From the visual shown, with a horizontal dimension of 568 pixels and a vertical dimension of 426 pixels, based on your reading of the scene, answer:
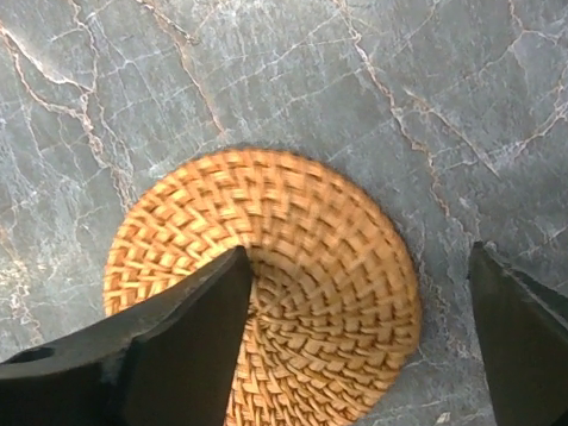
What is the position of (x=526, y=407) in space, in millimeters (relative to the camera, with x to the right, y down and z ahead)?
(46, 37, 93)

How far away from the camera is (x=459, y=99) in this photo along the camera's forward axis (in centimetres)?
13.9

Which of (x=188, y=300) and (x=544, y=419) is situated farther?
(x=188, y=300)

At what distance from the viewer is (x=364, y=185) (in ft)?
0.496

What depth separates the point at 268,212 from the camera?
6.08 inches

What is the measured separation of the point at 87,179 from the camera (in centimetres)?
17.3

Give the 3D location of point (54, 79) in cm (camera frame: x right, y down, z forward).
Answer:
(-6.9, -4.1, 16.8)

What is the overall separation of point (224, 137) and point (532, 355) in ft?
0.348

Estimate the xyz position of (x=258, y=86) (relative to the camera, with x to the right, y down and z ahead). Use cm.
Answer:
(-0.7, -3.7, 15.3)

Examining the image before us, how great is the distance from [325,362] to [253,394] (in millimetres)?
27

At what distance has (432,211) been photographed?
0.485 feet

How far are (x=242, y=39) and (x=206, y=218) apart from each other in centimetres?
5.3

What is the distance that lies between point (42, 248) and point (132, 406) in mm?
121

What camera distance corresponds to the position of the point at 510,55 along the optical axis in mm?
133

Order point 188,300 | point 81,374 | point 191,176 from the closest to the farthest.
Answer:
point 81,374 → point 188,300 → point 191,176

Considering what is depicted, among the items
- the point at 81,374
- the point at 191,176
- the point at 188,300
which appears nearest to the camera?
the point at 81,374

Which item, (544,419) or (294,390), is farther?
(294,390)

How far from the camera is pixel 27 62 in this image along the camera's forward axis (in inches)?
6.67

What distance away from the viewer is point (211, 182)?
0.157 m

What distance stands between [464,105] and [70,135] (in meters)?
0.121

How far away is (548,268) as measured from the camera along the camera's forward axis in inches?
5.63

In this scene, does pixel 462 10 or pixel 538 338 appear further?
pixel 462 10
